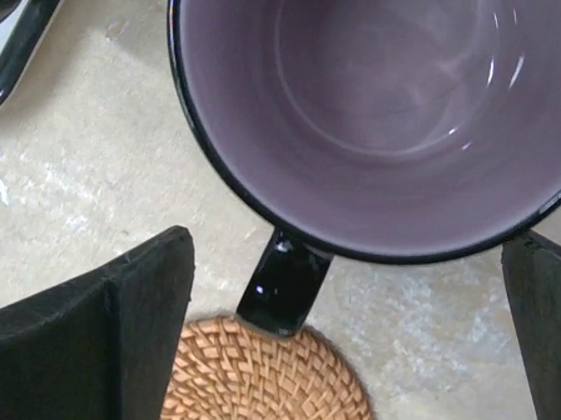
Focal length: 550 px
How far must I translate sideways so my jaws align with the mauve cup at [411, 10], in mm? 20 millimeters to the right
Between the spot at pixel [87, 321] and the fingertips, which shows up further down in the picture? the spot at pixel [87, 321]
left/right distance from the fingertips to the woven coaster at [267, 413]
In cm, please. 3.2 centimeters to the left
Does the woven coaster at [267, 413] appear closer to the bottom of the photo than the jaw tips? yes
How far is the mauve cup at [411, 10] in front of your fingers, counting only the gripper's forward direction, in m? 0.071 meters
